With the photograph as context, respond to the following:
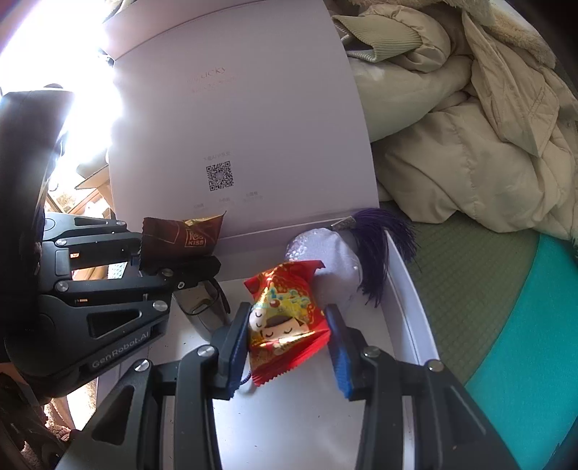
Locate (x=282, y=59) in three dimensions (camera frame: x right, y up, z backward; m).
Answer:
(-0.004, 0.146, -0.123)

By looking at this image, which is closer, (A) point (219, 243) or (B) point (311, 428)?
(B) point (311, 428)

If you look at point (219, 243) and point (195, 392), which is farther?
point (219, 243)

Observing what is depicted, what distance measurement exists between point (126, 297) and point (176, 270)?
4.0 cm

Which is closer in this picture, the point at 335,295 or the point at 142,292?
the point at 142,292

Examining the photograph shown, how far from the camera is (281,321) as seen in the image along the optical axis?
10.4 cm

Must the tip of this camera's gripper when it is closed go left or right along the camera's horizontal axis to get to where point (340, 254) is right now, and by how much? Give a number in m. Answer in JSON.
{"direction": "right", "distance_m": 0.031}

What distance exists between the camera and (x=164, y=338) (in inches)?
6.82

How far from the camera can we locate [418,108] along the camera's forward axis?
14.7 centimetres

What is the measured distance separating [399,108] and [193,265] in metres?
0.21

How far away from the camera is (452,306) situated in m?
0.15

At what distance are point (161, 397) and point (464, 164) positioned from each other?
295mm

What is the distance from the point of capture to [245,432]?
119 millimetres

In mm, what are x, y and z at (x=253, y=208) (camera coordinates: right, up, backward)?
(-24, 30, -157)

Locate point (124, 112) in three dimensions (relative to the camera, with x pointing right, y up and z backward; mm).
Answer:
(-150, 126, -133)

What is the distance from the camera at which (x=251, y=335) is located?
100 millimetres

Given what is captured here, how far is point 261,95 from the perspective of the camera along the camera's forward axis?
13.3cm

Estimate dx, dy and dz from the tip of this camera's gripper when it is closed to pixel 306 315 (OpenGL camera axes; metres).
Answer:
(0.009, 0.004, 0.021)

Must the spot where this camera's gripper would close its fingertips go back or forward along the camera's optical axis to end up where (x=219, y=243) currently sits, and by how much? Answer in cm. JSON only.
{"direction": "forward", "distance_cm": 3.7}

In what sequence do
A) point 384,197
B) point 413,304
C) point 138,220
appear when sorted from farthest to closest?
point 384,197 > point 138,220 > point 413,304

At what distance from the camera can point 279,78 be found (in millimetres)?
128

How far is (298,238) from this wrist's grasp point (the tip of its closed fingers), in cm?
5.0

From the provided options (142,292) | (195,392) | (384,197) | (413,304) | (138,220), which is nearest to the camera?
(195,392)

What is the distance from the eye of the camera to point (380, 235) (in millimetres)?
147

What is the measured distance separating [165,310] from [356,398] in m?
0.09

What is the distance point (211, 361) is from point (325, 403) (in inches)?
3.99

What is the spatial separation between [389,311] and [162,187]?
200mm
